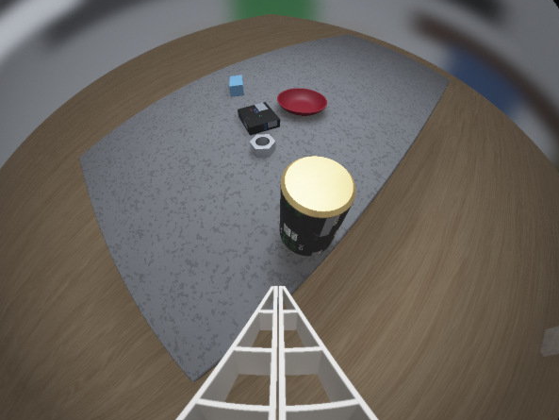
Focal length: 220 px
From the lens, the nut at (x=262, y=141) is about 377 mm away.
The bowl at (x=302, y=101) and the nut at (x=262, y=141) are 173 mm apart.
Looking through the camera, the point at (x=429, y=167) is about 1280 mm away.
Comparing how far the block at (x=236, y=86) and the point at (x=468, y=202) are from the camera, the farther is the point at (x=468, y=202).
